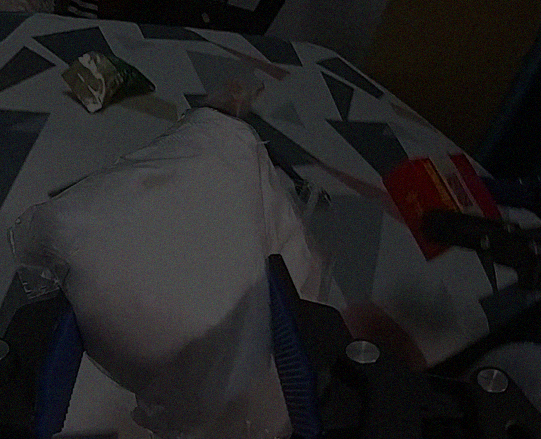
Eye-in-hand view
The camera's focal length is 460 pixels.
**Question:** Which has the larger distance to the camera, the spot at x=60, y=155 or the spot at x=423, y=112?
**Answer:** The spot at x=423, y=112

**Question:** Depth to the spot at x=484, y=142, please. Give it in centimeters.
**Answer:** Approximately 83.7 cm

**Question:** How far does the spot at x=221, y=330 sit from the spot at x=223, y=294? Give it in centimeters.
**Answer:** Approximately 1.0 cm

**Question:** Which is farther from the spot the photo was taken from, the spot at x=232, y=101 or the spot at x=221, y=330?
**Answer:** The spot at x=232, y=101

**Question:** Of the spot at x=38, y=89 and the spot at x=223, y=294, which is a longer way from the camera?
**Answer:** The spot at x=38, y=89

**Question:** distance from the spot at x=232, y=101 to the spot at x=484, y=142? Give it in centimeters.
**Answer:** Approximately 59.6 cm

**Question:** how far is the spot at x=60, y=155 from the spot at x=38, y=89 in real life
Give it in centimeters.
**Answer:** Approximately 11.2 cm

